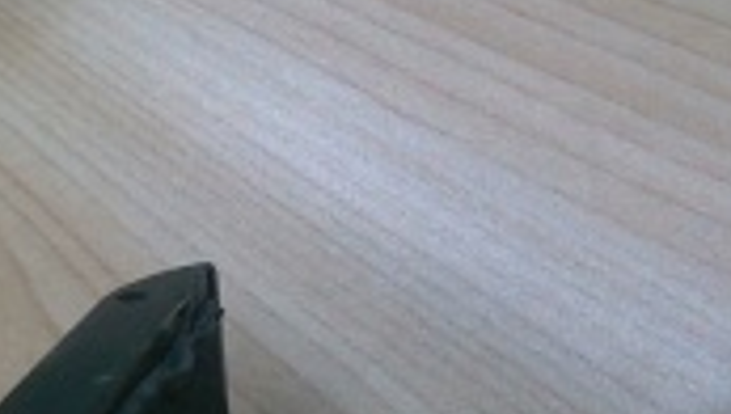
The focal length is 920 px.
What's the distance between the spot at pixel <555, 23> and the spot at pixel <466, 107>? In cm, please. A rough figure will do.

2 cm

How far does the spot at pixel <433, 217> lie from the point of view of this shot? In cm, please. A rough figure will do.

12 cm

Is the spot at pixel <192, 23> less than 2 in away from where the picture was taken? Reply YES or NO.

NO

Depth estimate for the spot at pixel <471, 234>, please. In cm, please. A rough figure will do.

12 cm

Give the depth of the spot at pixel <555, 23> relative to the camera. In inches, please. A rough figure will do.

5 in

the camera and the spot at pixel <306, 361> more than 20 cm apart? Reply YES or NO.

NO

